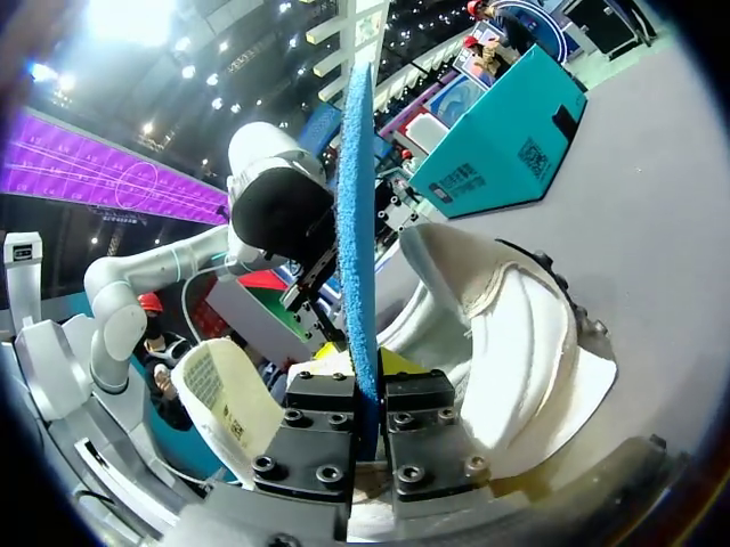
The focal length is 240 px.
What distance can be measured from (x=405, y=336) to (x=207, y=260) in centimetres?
62.7

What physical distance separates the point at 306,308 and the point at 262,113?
7.600 meters

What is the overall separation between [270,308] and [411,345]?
536.1 cm

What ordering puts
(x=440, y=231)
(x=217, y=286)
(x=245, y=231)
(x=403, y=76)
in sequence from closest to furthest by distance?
(x=440, y=231)
(x=245, y=231)
(x=217, y=286)
(x=403, y=76)

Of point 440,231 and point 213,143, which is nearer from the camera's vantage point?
point 440,231

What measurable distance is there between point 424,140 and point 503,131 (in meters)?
8.226

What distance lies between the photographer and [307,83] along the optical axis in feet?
18.906

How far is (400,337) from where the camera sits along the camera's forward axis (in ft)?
0.442

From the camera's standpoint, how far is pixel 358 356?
8.0 centimetres

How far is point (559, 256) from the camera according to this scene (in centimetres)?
16.0

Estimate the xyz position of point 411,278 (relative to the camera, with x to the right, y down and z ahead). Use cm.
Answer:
(8.8, 3.5, 52.0)

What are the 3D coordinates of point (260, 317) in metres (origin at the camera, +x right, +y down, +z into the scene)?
(-2.386, 1.198, 4.795)

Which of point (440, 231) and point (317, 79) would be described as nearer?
point (440, 231)

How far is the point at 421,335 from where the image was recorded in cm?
13.2

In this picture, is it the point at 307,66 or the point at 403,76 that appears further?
the point at 403,76

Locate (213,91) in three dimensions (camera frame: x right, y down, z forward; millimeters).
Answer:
(-3806, -4151, 3844)

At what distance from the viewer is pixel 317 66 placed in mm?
5357

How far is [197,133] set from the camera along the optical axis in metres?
4.408

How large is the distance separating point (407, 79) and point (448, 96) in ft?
5.599

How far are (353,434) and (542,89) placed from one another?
442 millimetres

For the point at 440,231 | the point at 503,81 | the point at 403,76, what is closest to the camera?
the point at 440,231

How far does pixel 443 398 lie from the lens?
0.241ft

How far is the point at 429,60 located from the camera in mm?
6471
